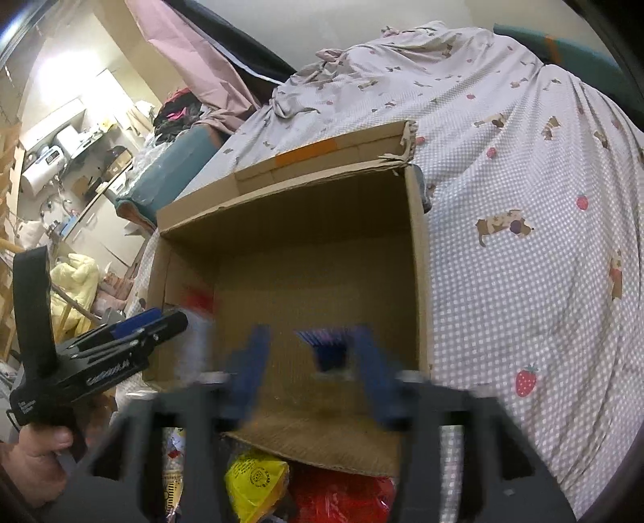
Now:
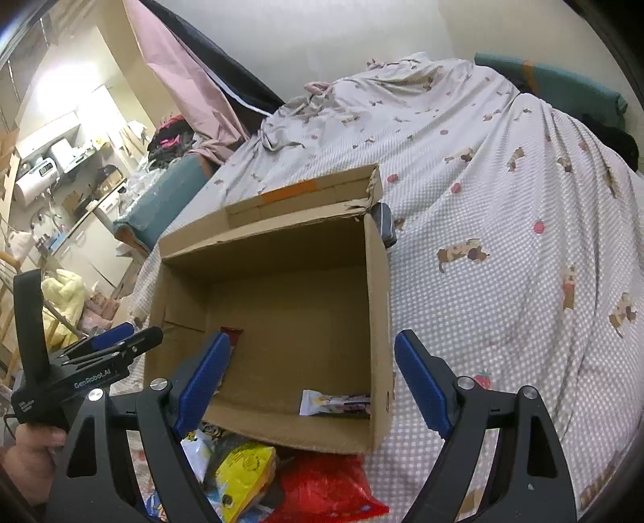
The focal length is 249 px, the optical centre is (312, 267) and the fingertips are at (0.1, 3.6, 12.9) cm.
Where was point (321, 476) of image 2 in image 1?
[343, 496]
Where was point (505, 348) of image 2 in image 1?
[552, 339]
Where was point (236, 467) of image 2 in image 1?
[242, 480]
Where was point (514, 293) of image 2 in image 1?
[562, 275]
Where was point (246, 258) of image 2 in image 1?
[256, 226]
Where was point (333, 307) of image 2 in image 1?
[362, 284]
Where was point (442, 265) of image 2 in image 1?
[483, 238]
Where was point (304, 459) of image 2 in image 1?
[323, 471]
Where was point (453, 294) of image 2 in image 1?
[496, 272]
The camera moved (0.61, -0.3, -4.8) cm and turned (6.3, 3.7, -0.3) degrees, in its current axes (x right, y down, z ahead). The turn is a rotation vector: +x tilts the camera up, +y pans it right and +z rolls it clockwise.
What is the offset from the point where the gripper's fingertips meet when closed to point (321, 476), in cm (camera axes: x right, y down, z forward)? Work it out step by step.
Same point in image 1: (343, 496)
Lens distortion: too large to triangulate
Depth ≈ 14.3 cm
Right of the camera ≈ 0.7 cm
Down from the camera ≈ 16.4 cm
Offset = (right, down, depth) − fingertips = (0.7, 16.4, 14.3) − (0.1, 3.6, 12.9) = (0.6, 12.8, 1.4) cm
Between the fingers? no
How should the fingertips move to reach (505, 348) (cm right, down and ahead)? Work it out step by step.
Same point in image 1: (552, 339)
Lens distortion: too large to triangulate
Depth ≈ 18.7 cm
Right of the camera ≈ 19.8 cm
Down from the camera ≈ 8.3 cm
Offset = (right, down, depth) − fingertips = (19.8, 8.3, 18.7) − (0.1, 3.6, 12.9) = (19.7, 4.7, 5.8) cm
Between the fingers? no
